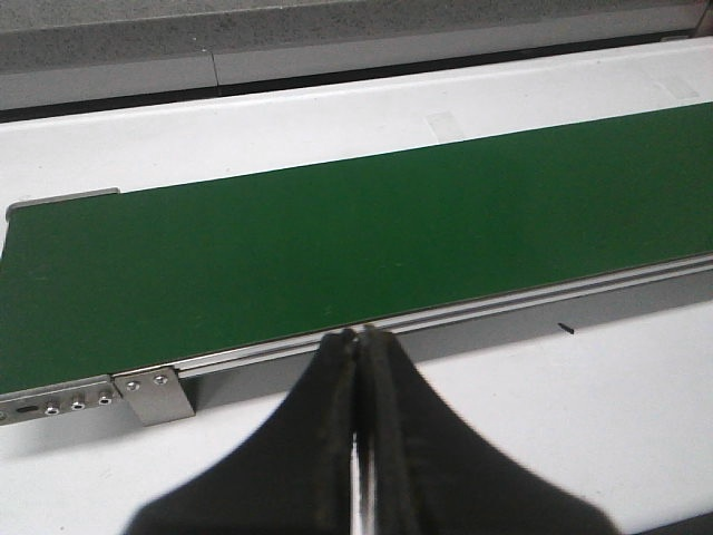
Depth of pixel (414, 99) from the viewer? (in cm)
60cm

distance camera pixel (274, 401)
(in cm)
38cm

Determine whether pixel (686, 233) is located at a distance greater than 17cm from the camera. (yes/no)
yes

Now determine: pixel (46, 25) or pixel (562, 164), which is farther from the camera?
pixel (46, 25)

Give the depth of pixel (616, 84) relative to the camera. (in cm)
62cm

